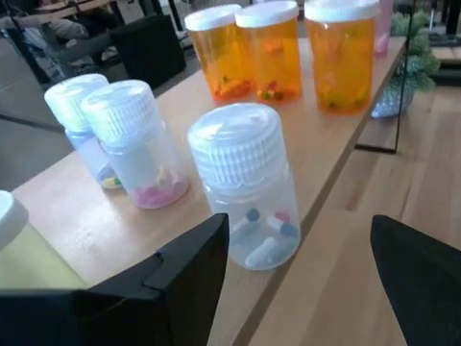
The bottle at (120, 107) and the white cap at (65, 95) are 4.3 cm apart.
The image puts the white cap at (65, 95) at a depth of 15.9 cm.
The length of the bottle at (120, 107) is about 6.7 cm.
